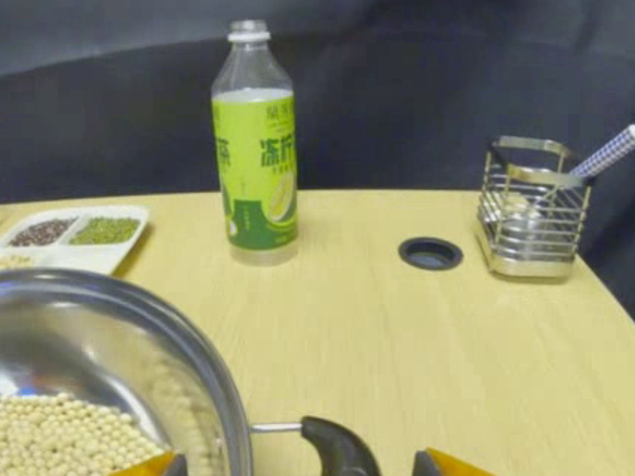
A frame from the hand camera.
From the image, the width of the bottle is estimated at 0.059 m.
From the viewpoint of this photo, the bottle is 0.320 m away.
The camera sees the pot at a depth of 0.248 m.
